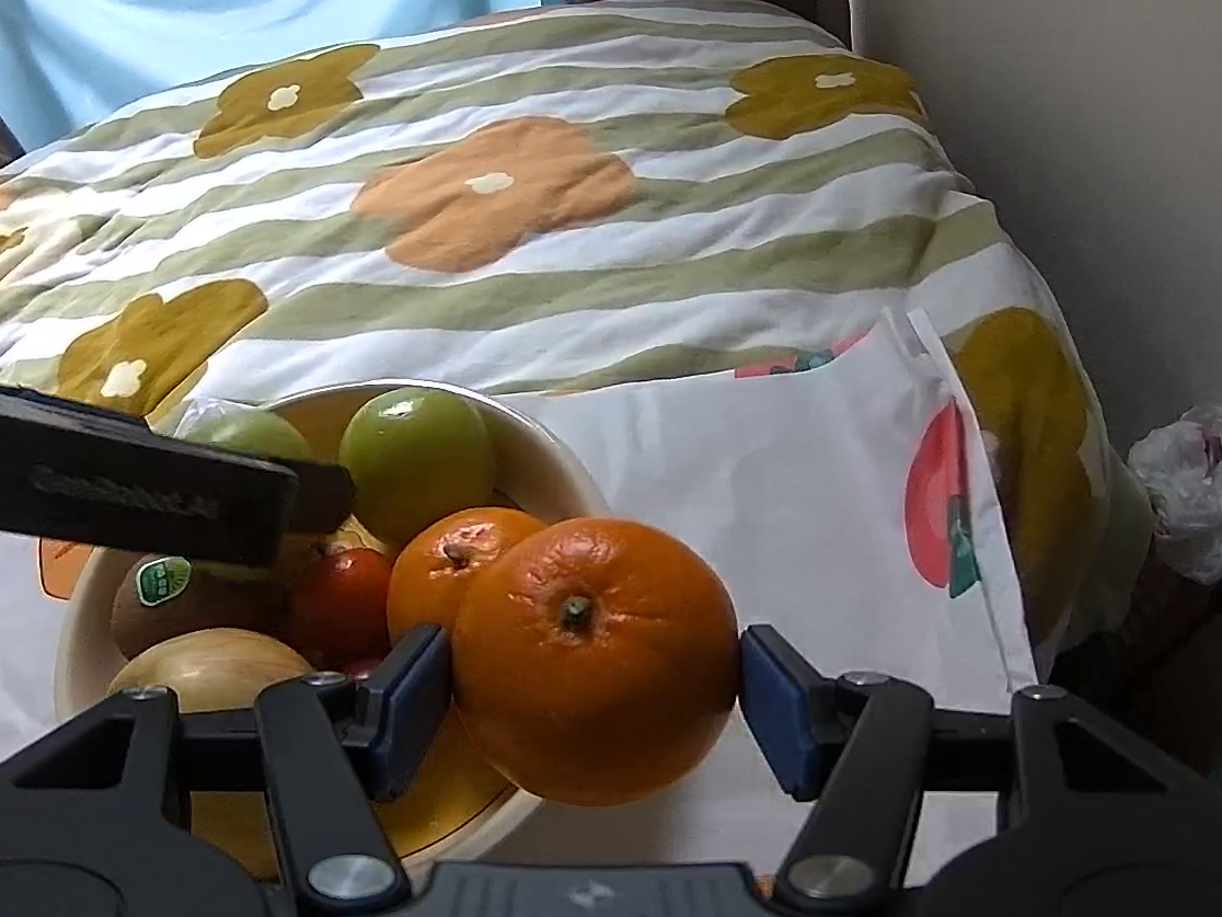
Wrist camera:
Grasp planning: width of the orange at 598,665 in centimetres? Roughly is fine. Around 5cm.
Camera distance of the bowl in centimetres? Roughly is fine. Around 27cm.
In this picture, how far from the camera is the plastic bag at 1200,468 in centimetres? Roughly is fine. Around 56cm.
